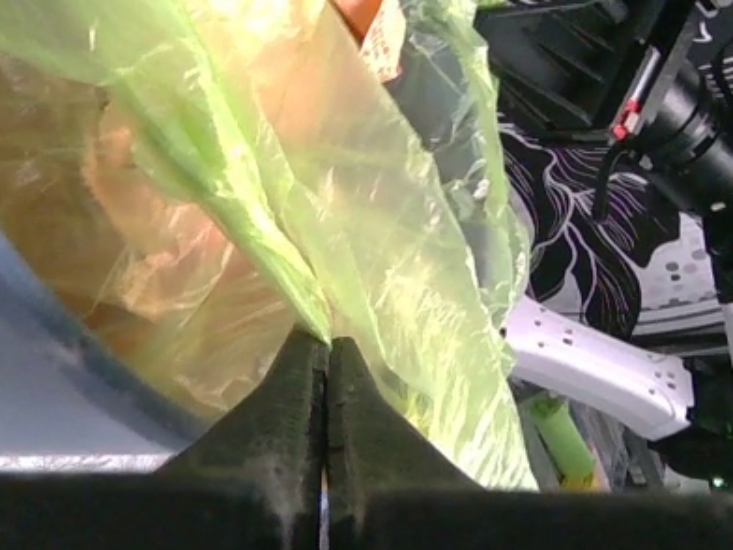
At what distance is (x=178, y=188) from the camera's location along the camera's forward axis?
0.376 feet

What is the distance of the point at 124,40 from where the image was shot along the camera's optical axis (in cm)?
10.6

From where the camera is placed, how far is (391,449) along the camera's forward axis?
87mm

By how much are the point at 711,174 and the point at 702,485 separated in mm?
368

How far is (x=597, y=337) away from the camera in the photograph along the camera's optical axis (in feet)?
2.142

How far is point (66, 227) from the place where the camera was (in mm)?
154

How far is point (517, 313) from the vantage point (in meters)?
0.607

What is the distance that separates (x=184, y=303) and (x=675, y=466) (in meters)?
0.674

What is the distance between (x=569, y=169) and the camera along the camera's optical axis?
862 mm

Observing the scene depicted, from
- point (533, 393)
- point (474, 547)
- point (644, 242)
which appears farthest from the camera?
point (533, 393)

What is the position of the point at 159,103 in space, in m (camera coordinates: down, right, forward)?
(-0.026, -0.032, 0.110)

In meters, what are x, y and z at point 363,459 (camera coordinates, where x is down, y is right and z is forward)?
(0.021, 0.000, 0.083)

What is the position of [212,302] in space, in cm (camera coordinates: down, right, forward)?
(0.6, -3.4, 15.8)

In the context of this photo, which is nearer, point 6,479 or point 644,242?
point 6,479

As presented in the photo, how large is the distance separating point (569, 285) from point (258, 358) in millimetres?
831

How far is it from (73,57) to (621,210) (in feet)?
2.716

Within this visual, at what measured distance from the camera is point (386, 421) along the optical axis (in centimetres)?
9.7

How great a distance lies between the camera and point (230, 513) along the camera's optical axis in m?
0.037

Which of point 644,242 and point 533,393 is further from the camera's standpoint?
point 533,393

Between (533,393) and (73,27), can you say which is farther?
(533,393)

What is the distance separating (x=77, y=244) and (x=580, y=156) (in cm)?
76.9

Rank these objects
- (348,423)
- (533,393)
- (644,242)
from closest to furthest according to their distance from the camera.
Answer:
(348,423), (644,242), (533,393)
